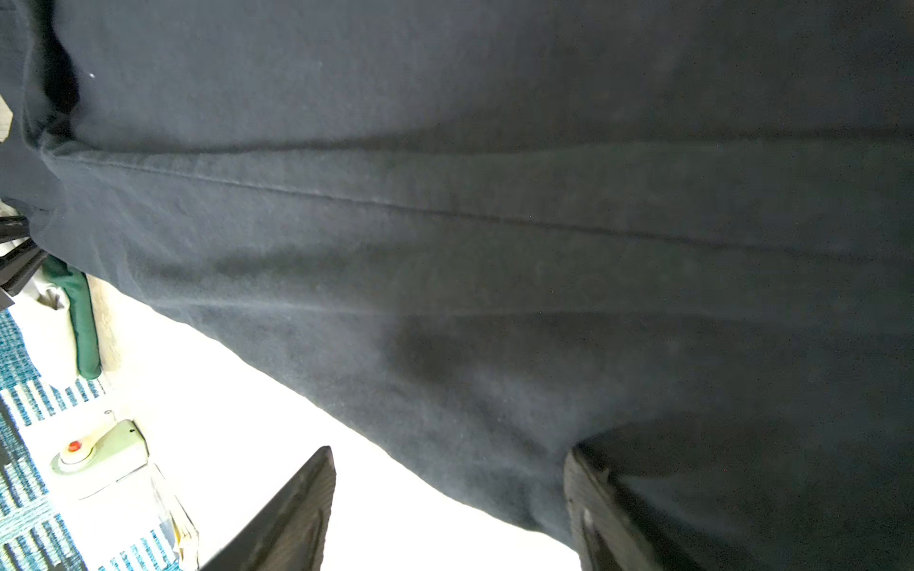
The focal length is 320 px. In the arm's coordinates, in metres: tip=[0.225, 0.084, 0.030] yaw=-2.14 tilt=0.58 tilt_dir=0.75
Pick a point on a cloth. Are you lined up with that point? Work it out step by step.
Cloth: pixel (538, 227)
Going straight down, the gripper lands at: (474, 429)
Offset right in the image ≈ 0.016 m
Offset up in the image ≈ 0.065 m
Image right, in the arm's axes = (cos(yaw), sin(yaw)) = (cos(-2.14), sin(-2.14)) = (-0.539, -0.842)
Image up, in the arm's axes = (-sin(yaw), cos(yaw)) = (0.842, -0.539)
Move = offset right × image right + offset up × image up = 0.016 × (-0.539, -0.842) + 0.065 × (0.842, -0.539) = (0.046, -0.049) m
New position = tip + move = (0.225, 0.084) + (0.046, -0.049) = (0.271, 0.035) m
Distance to move = √(0.046² + (-0.049)²) = 0.067 m
Lined up (within 0.02 m)? 0.067 ≥ 0.02, so no
